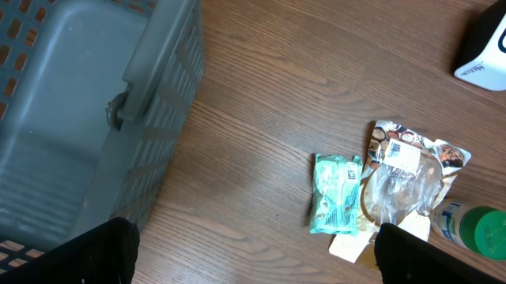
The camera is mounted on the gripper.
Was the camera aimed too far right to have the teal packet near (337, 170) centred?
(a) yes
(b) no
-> (b) no
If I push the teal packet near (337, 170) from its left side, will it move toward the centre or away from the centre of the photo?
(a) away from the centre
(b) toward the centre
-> (a) away from the centre
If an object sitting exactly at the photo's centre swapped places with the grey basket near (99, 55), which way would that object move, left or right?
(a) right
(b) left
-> (b) left
